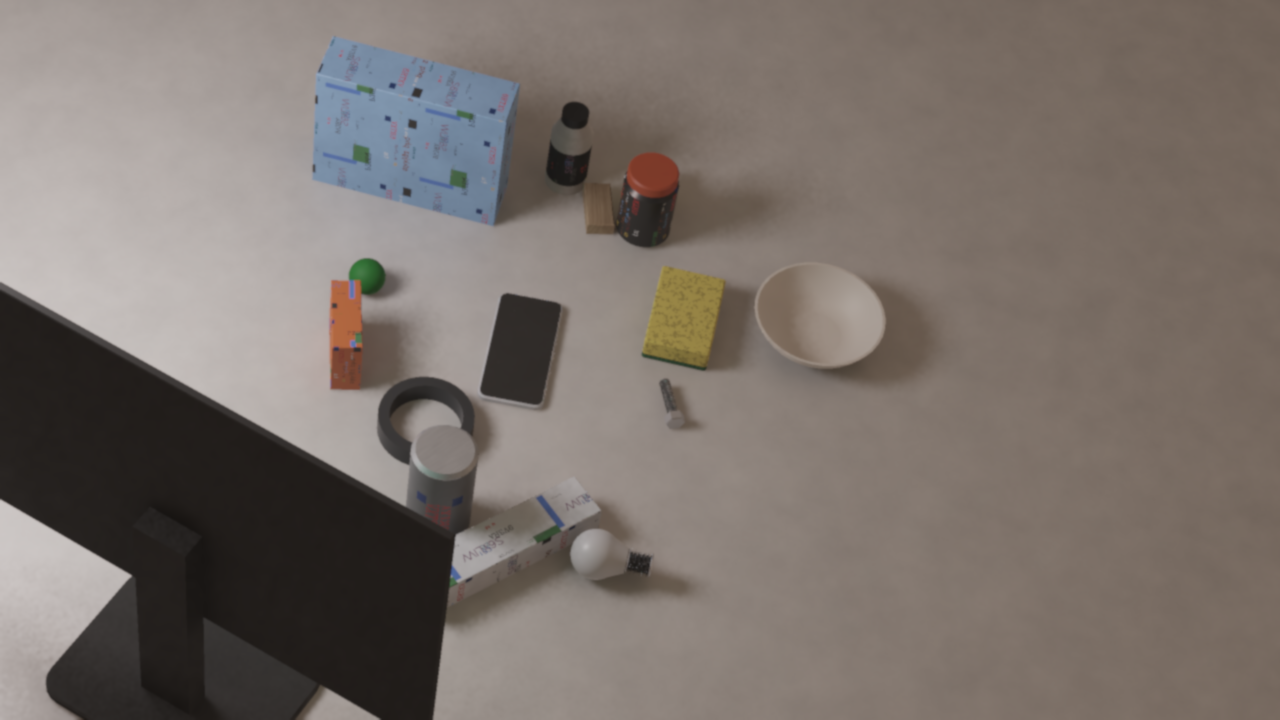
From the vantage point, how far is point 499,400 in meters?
2.672

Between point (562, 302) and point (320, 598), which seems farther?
point (562, 302)

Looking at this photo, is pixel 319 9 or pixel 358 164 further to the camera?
pixel 319 9

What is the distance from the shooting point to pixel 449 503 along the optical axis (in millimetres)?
2500

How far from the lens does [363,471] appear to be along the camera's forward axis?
2.604m

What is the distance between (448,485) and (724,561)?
0.307m

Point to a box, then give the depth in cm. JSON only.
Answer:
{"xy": [413, 130], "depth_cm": 273.6}

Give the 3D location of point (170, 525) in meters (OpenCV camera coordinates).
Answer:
(-0.405, 0.143, 2.203)

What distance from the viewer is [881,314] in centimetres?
276.8

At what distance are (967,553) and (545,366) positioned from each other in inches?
19.05

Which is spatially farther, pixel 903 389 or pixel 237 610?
pixel 903 389

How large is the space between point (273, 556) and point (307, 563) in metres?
0.039

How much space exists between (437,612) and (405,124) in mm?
797

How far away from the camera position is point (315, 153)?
2.800 metres

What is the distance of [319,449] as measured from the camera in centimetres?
261.4

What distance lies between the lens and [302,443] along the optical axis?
8.581 feet

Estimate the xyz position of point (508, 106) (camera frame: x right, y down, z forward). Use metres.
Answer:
(-0.140, -0.269, 2.709)

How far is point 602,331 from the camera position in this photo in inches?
108.47
